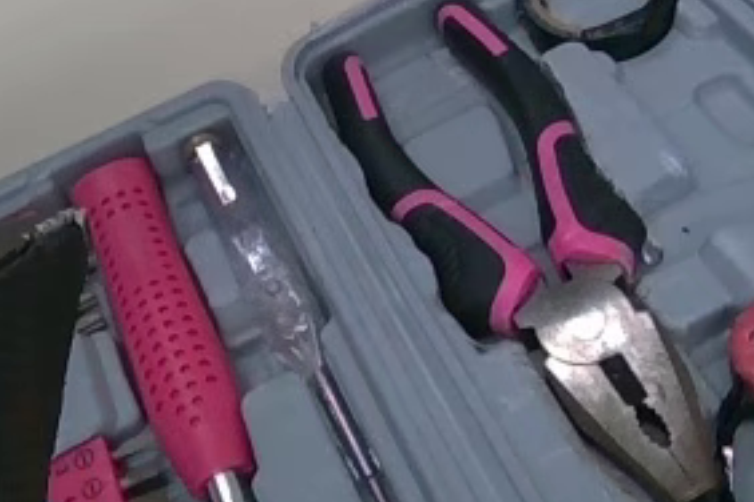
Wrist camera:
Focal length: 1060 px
[request] Someone directly behind the camera, looking where it looks, wants to face the pink perforated handle. Should they turn left or right?
[reply] left
[request] After a horizontal flip of this frame, like a selfie preview, where would the grey plastic tool case near (744, 116) appear: right or left?
[reply] left
